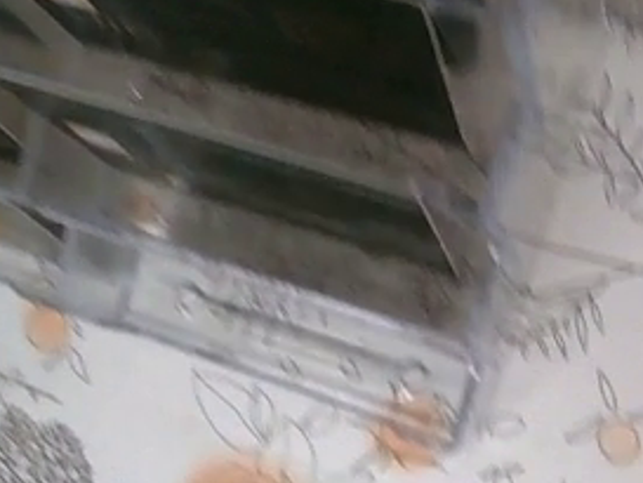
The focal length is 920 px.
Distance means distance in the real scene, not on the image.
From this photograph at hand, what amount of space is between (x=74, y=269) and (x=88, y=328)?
0.64 inches

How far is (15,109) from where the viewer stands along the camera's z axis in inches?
7.50

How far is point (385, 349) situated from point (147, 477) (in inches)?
2.91

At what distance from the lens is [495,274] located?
213mm

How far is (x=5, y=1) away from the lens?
181 mm

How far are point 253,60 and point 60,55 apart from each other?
0.052m

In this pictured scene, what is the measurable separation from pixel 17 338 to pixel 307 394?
8.5 cm

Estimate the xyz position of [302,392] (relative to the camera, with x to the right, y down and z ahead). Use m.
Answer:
(-0.004, 0.037, 0.229)

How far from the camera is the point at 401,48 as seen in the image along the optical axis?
0.460ft

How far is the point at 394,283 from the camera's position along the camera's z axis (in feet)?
0.724

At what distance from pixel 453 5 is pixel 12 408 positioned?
0.184m

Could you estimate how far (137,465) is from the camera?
24.4 cm

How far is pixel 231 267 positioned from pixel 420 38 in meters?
0.113

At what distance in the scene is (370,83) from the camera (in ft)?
0.510

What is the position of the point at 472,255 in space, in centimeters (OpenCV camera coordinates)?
(3.5, 0.3, 21.4)

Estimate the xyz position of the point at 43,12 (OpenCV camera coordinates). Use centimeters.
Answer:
(-5.2, -4.3, 17.9)

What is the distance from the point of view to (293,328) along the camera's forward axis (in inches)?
9.04

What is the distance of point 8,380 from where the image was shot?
0.847 ft
